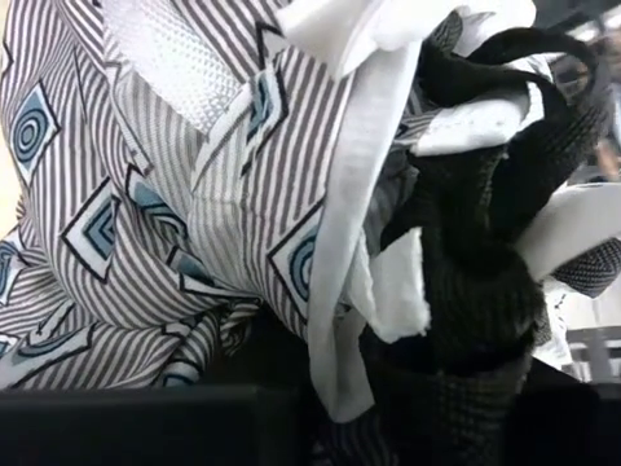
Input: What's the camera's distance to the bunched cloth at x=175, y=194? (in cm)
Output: 10.1 cm
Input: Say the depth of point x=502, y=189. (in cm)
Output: 9.4 cm
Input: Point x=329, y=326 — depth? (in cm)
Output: 8.4 cm
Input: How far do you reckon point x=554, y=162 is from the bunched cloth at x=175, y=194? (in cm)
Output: 8.7 cm
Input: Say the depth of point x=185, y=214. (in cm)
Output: 10.1 cm
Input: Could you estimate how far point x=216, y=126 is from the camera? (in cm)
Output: 9.2 cm
